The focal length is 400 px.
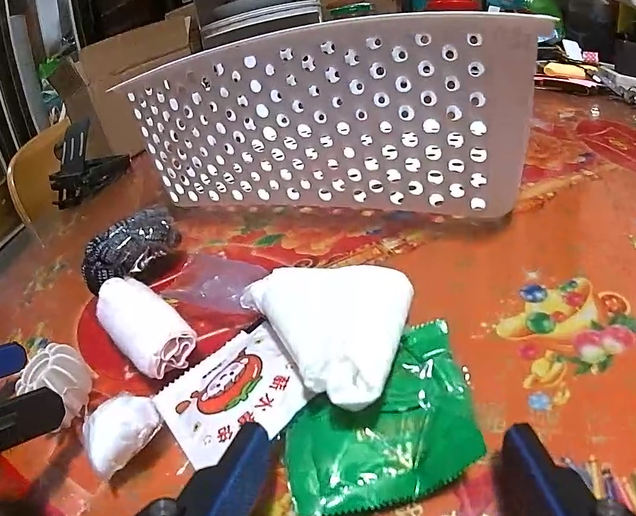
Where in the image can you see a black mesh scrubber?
[132,247]

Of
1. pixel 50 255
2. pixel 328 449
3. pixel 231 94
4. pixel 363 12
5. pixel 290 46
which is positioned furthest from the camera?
pixel 363 12

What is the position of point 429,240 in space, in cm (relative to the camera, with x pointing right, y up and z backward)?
(6.3, 1.1, -21.9)

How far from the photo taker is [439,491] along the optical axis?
4.16 inches

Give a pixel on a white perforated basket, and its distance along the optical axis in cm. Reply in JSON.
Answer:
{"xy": [326, 125], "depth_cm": 21.1}

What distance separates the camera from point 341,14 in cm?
51.4

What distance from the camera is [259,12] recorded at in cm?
60.4

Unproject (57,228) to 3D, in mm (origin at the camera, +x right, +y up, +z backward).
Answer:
(-313, 48, -403)

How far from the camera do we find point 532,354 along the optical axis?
0.140 metres

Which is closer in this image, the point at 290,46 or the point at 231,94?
the point at 290,46

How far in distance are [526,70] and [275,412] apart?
0.181 meters

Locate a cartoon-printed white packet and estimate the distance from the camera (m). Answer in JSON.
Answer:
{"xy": [235, 396], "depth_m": 0.142}

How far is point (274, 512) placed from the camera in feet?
0.370

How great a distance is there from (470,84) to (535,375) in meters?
0.134

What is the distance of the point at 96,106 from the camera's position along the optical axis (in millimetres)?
474

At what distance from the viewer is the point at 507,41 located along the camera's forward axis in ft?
0.467

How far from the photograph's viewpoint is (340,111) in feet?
0.664

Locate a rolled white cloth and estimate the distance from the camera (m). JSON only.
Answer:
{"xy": [148, 325], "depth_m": 0.167}

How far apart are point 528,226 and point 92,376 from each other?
0.870 ft

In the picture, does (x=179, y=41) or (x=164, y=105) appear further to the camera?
(x=179, y=41)

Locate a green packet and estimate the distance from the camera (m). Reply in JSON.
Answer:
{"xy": [384, 429], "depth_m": 0.114}

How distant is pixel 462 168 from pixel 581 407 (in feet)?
0.439

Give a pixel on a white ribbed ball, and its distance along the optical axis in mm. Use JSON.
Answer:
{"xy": [57, 374], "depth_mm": 150}
